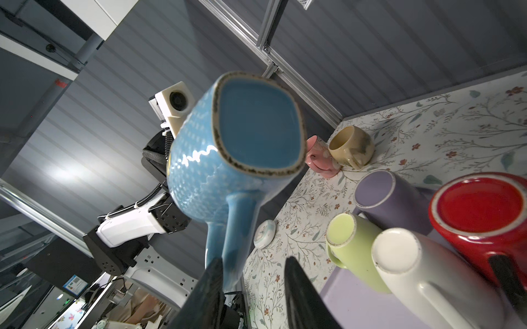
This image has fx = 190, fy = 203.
Suppose you tipped the photo onto its side so its top edge faced right. Which of the lilac mug seen at (x=390, y=201) or the white mug seen at (x=432, y=281) would sit nearer the left edge?
A: the white mug B: the lilac mug
A
If a photographer sorted just the white mug seen at (x=432, y=281) and the lilac mug seen at (x=390, y=201) into near and far layers, would the white mug seen at (x=432, y=281) go in the background or the foreground?
A: the background B: the foreground
B
If depth keying removed only the more distant of the lilac mug seen at (x=390, y=201) and the white mug seen at (x=432, y=281), would the white mug seen at (x=432, y=281) stay in the picture?
A: no B: yes
B
